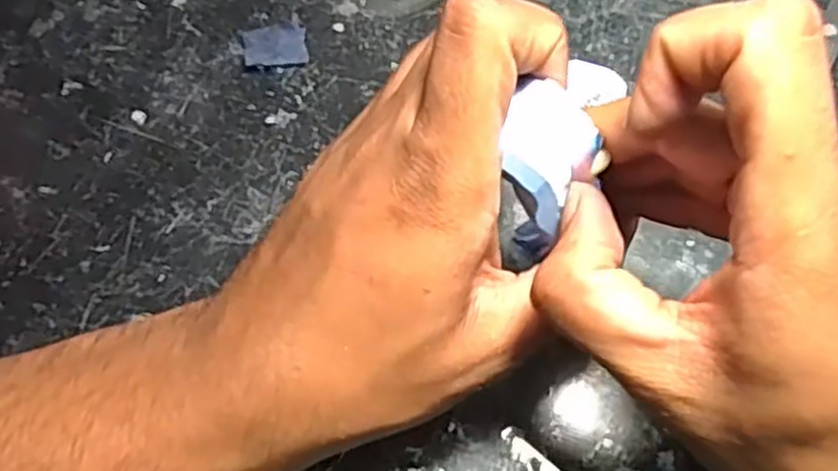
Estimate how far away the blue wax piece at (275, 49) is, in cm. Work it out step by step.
Opposite edges: (241, 47), (307, 47)
Real span ~ 2.7 cm
Apparent span = 307 - 241 = 66 px
Focal length ~ 750 px
Distance = focal length * real span / apparent span = 750 * 2.7 / 66 = 30.7 cm
